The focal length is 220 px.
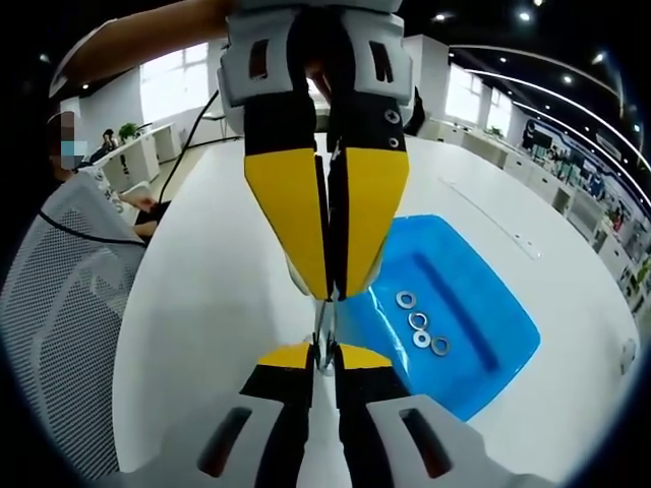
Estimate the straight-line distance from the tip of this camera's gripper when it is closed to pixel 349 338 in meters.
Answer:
0.04

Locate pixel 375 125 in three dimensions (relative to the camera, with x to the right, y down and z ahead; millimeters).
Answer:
(15, -40, 60)

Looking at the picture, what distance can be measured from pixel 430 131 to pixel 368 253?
4.25 meters

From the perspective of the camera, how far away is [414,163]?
1.668 ft

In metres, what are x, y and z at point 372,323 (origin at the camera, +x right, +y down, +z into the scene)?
(0.030, 0.050, 0.136)

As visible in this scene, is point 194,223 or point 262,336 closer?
point 262,336

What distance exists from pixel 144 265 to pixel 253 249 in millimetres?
153

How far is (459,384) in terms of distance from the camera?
0.395 ft

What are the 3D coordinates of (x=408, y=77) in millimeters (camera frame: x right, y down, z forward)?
(31, -67, 60)

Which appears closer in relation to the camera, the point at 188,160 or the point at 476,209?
the point at 476,209

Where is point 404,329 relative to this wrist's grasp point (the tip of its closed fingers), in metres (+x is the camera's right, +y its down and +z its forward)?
(0.060, 0.006, 0.038)

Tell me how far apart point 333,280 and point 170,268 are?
22.3 centimetres

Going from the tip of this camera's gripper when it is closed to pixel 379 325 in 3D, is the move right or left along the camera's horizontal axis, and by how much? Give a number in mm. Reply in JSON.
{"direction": "right", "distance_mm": 28}

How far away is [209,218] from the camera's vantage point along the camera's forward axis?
10.95 inches

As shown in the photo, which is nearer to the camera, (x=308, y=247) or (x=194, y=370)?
(x=308, y=247)

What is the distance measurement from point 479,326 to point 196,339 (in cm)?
25.0

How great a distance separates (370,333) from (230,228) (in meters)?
0.21

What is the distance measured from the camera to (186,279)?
0.19 meters

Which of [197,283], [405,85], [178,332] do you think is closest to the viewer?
[405,85]

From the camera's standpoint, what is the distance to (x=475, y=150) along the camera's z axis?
7.147 feet

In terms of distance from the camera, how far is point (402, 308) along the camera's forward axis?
179mm

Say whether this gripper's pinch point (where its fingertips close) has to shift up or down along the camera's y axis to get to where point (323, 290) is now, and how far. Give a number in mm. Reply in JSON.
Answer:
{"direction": "up", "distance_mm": 48}

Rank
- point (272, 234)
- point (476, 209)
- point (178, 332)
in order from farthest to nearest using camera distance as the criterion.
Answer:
point (476, 209) > point (272, 234) > point (178, 332)

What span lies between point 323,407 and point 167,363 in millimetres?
130

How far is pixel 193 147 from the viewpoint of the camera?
3.47 metres

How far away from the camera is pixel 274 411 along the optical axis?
52 millimetres

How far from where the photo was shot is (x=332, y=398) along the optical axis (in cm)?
12.2
